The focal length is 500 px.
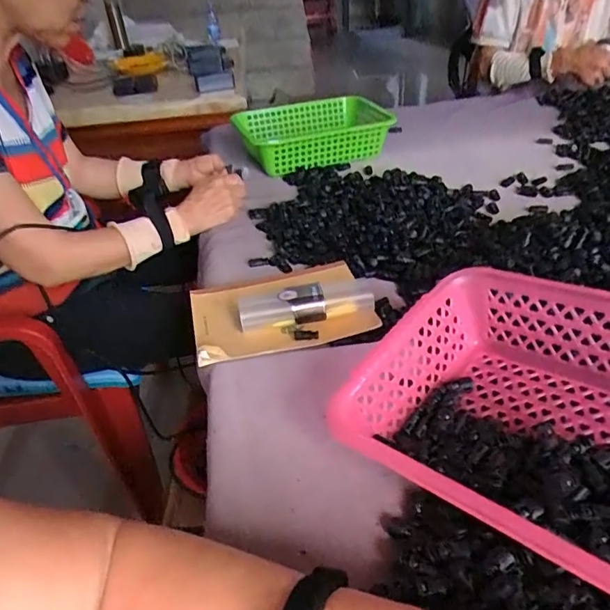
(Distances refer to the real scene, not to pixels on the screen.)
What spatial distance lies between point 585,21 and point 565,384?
1.226 m

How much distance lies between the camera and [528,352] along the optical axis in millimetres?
457

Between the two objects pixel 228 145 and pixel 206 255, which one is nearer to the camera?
pixel 206 255

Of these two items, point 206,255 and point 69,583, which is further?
point 206,255

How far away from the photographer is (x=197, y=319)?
59.1 centimetres

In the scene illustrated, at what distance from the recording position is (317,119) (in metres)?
1.079

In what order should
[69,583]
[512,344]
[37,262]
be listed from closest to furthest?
[69,583] < [512,344] < [37,262]

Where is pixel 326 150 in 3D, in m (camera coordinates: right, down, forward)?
(0.040, -0.292, 0.942)

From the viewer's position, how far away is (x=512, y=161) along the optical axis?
3.179 ft

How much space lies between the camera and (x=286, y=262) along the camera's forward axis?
0.706 metres

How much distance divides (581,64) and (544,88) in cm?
8.8

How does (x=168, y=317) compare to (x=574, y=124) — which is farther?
(x=574, y=124)

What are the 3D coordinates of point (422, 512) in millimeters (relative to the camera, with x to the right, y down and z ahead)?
(88, 155, 374)

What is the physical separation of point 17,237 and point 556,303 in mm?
608

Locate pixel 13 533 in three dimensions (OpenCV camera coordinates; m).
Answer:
(-0.153, 0.120, 0.263)

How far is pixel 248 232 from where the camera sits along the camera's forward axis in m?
0.786

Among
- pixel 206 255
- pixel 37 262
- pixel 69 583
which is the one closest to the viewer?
pixel 69 583

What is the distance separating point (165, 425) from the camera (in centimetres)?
86.4

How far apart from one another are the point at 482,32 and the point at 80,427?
4.121ft

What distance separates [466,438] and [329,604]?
0.615ft

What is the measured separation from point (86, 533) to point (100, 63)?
219.5 cm

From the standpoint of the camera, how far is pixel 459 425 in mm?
412

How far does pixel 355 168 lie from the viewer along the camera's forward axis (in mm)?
962
